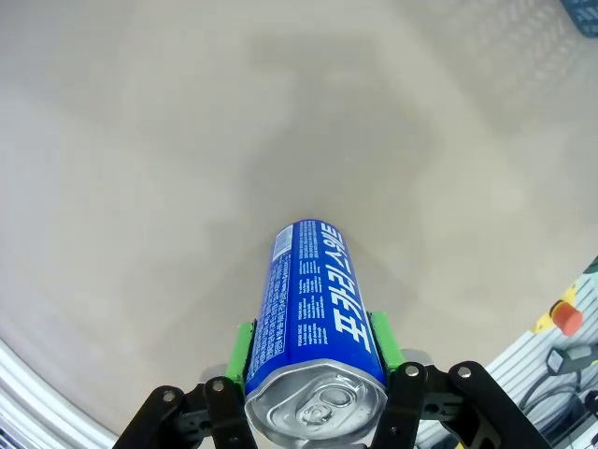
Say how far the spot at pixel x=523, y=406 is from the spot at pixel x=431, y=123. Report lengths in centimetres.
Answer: Around 62.8 centimetres, point to point.
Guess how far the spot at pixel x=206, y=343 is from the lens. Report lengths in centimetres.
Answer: 26.3 centimetres from the camera.
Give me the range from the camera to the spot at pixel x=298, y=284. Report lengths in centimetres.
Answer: Around 14.4 centimetres.
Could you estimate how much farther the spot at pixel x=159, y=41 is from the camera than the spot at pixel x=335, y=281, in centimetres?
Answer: Roughly 3.3 centimetres.
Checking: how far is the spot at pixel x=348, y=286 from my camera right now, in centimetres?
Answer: Depth: 14.9 centimetres.
